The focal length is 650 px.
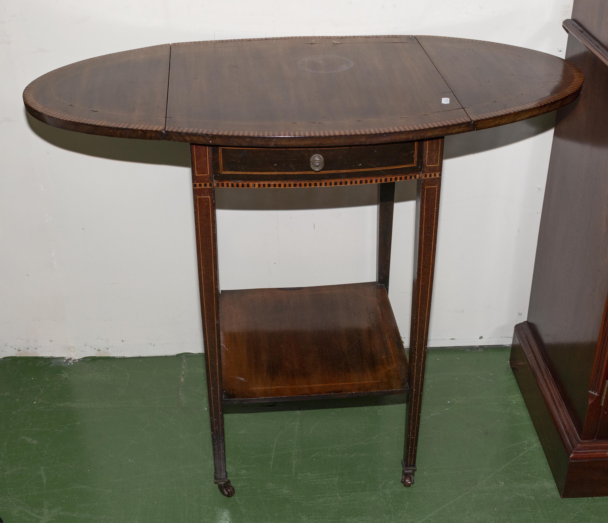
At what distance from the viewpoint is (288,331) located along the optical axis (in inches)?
79.1

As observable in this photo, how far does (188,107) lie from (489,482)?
1.34 meters

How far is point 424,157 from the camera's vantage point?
141 cm

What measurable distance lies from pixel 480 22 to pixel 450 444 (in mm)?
1268

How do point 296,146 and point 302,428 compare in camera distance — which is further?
point 302,428

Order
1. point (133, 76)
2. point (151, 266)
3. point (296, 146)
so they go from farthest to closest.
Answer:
point (151, 266)
point (133, 76)
point (296, 146)

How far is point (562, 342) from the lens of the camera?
1.93 m

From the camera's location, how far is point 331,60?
1.66 metres

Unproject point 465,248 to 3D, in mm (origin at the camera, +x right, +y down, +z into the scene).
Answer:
(555, -46, 2232)

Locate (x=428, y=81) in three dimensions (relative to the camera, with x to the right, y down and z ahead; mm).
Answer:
(289, -417, 1507)

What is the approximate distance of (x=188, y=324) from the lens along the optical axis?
2355 mm

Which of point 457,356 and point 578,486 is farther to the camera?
point 457,356

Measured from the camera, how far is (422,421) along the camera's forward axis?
82.8 inches

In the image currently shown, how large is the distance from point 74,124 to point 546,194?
4.76 ft

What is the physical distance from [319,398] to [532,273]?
3.21ft

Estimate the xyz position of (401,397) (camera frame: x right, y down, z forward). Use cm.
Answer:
(33, 46, 220)

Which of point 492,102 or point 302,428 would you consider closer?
point 492,102

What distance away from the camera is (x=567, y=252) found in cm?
189

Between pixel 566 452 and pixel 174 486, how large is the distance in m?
1.12

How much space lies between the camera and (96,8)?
5.98 ft

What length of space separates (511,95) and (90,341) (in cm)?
169

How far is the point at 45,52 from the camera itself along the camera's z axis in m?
1.87

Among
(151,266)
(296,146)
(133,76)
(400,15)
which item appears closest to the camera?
(296,146)
